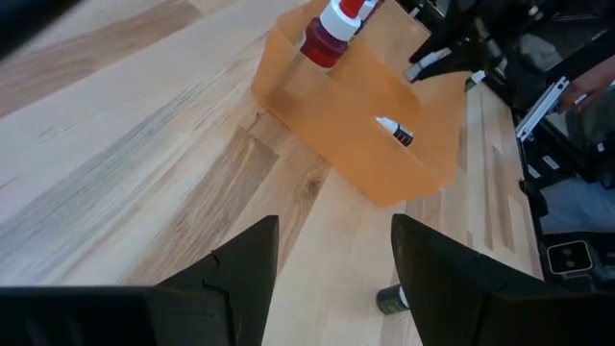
Q1. Where along the depth axis is the spot at (484, 320), counting from the camera?
A1. 57 mm

Q2. What's the z-distance of the spot at (241, 249) from the camera?
A2. 78 mm

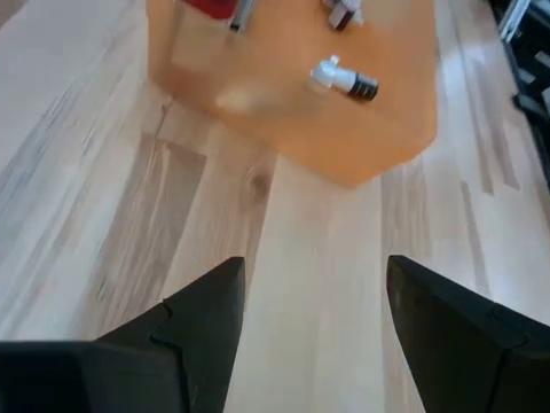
Q3. Where along the depth axis is the spot at (183, 53), counting from the camera?
A3. 208 mm

Q4. What's the z-distance of the spot at (29, 40) from the camera?
A4. 216 mm

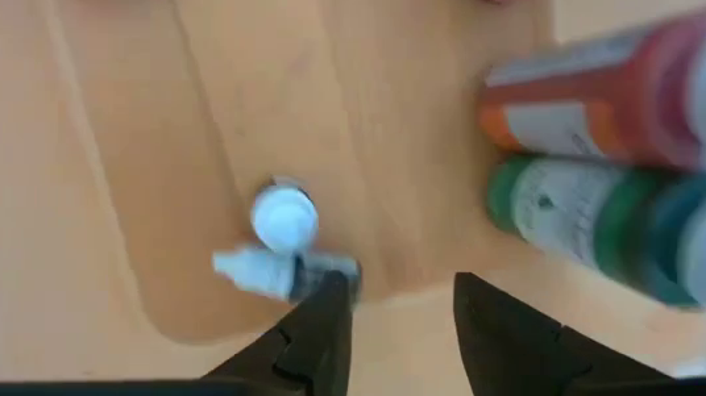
Q5. Where along the depth axis is the spot at (389, 370), counting from the camera?
A5. 177 mm

Q6. What's the z-distance of the spot at (74, 120) from the camera?
A6. 137 mm

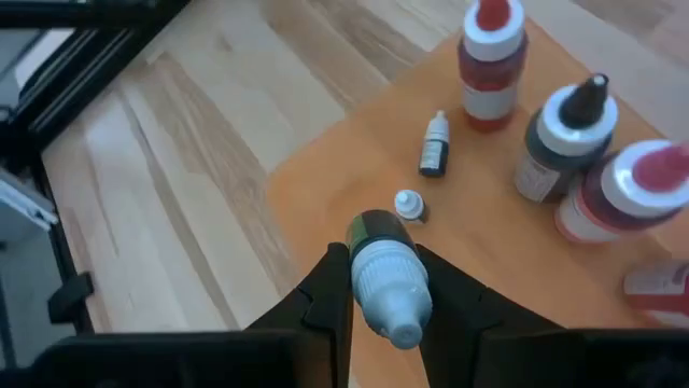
Q7. Where along the depth axis is the spot at (457, 38), counting from the camera?
A7. 277 mm

Q8. What's the z-distance of the spot at (546, 133) from the camera?
A8. 152 mm

